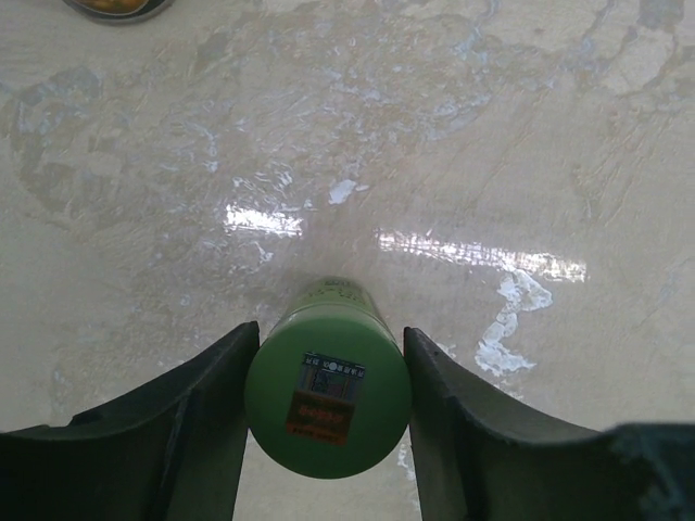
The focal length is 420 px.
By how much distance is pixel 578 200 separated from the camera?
227mm

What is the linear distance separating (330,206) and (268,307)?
2.48 inches

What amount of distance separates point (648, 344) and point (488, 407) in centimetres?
20.9

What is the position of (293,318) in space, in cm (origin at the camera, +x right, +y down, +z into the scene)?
(-1.7, 1.5, 11.9)

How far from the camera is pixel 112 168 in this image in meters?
0.22

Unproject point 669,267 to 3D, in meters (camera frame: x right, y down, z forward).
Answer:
(0.174, 0.002, 0.231)

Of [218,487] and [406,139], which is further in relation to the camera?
[406,139]

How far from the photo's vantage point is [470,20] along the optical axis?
0.22m

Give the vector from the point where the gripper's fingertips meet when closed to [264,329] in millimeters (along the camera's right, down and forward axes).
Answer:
(-40, 11, 79)

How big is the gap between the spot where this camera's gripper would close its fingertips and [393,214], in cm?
9.6

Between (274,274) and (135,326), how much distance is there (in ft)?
0.26

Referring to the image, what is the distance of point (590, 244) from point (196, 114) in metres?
0.22

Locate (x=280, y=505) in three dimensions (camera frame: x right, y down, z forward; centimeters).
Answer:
(-4.1, 13.5, 23.5)

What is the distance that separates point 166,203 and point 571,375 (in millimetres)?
239

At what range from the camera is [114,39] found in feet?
0.70

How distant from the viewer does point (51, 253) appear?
0.22 metres

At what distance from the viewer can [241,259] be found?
224mm

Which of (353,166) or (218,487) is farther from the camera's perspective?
(353,166)

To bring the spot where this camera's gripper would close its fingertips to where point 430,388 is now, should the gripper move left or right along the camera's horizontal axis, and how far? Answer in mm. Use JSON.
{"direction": "right", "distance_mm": 26}

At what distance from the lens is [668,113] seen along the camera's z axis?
8.85 inches

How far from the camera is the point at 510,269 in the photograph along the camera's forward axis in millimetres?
228

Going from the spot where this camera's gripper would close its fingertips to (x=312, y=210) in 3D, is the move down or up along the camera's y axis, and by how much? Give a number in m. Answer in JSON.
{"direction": "up", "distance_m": 0.053}

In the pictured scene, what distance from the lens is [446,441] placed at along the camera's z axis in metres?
0.08

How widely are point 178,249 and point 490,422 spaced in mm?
195

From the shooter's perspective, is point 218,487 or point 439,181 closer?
point 218,487
